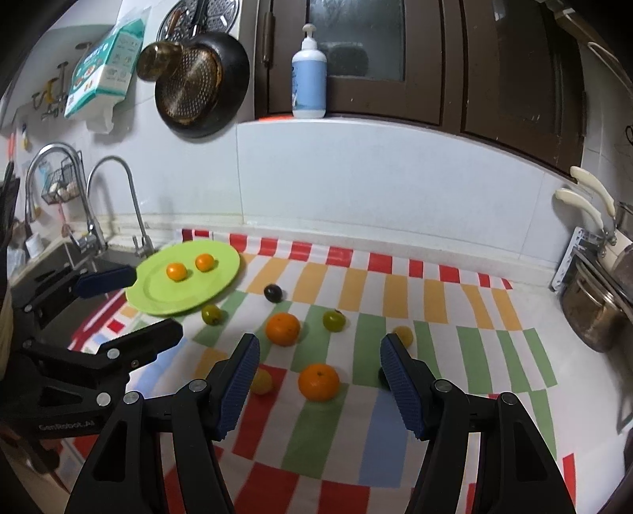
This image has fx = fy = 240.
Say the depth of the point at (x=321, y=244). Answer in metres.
I'd say 0.454 metres.
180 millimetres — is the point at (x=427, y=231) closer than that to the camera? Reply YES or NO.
NO.
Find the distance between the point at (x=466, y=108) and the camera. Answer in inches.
Approximately 12.7 inches.
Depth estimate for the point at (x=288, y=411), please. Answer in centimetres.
Looks like 21.3 centimetres.
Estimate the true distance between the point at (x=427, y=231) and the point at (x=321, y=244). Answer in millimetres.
Straight line: 200 millimetres.
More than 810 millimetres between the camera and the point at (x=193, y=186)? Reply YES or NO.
NO.
